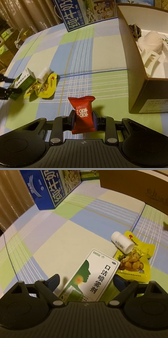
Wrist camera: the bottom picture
Of the blue milk carton case @ x=49, y=189 and the small white pill bottle @ x=122, y=244, the shallower in depth is the small white pill bottle.
Behind the yellow snack pouch @ x=133, y=260, at a greater camera distance, sits the spot at pixel x=157, y=198, by 6 cm.
The estimated distance from the yellow snack pouch @ x=133, y=260 to the blue milk carton case @ x=49, y=189 is 33 cm.
Going straight from the spot at pixel x=157, y=198 to the small white pill bottle @ x=122, y=244 covers 25 cm.
The Euclidean distance from the spot at pixel x=34, y=263 to the spot at pixel x=96, y=282 measures 16 cm.
In this image, the depth of the spot at pixel x=44, y=233 is roughly 26 cm.
Between the spot at pixel x=61, y=221 and the spot at pixel x=96, y=282, the more distant from the lens is the spot at pixel x=61, y=221.
